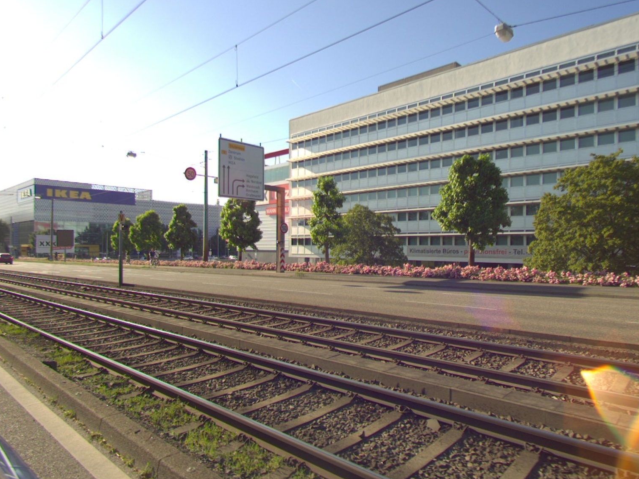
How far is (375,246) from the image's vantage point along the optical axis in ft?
166

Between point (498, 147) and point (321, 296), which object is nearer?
point (321, 296)

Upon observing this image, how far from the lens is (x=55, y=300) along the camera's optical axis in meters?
14.7

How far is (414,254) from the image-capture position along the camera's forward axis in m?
58.8

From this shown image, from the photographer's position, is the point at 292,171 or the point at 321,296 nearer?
the point at 321,296

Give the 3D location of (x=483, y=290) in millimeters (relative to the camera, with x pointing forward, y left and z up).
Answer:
(17318, -6797, -2067)

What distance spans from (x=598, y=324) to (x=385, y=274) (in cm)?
1695

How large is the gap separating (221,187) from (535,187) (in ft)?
123

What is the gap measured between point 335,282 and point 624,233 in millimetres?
19752

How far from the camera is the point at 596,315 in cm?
984

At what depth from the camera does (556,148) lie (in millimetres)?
45728

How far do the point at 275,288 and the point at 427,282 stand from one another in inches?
290

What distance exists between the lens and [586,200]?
28208 mm

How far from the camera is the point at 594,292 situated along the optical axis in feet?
49.3

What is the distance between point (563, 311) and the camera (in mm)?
10796

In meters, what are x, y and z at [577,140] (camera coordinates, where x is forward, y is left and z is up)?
(44.47, -27.73, 10.40)

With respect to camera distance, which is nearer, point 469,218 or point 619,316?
point 619,316

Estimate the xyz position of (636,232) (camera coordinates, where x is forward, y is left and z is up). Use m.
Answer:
(26.81, -20.64, 0.46)

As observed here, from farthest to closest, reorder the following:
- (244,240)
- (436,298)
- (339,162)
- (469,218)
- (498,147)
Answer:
(339,162) → (498,147) → (244,240) → (469,218) → (436,298)

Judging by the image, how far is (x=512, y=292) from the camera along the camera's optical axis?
16.6 meters

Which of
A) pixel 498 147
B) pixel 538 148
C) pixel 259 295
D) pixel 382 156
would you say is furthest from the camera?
pixel 382 156

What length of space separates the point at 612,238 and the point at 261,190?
23611mm

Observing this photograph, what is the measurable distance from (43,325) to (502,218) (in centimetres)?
2006
